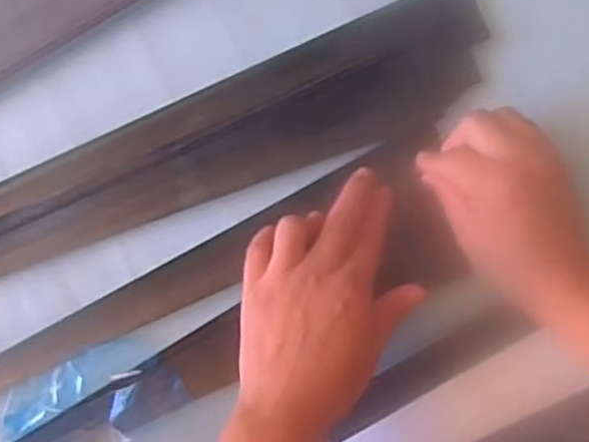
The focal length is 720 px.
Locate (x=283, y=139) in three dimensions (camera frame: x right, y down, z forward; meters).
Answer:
(-0.008, -0.057, 0.511)

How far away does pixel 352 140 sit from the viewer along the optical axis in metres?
0.512

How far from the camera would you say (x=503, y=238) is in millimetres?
411

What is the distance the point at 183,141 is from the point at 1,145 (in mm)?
142

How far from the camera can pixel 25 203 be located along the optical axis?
1.699 feet

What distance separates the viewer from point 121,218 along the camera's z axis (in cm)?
51.5

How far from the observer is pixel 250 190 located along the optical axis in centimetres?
51.3

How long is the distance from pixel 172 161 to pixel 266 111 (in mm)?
75

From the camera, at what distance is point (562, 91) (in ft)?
1.719

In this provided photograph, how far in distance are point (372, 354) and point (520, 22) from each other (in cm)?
26.1

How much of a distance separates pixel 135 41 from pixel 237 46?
7.5 centimetres

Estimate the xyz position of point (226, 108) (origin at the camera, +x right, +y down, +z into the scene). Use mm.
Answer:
(-48, -78, 505)

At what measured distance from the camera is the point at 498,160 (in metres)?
0.409

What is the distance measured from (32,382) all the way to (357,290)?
0.825 ft

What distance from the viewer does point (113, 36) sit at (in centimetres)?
52.4

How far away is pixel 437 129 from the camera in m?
0.495

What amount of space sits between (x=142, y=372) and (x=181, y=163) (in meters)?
0.148

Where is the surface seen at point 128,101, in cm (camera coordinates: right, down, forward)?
(-12.2, -8.7, 52.5)
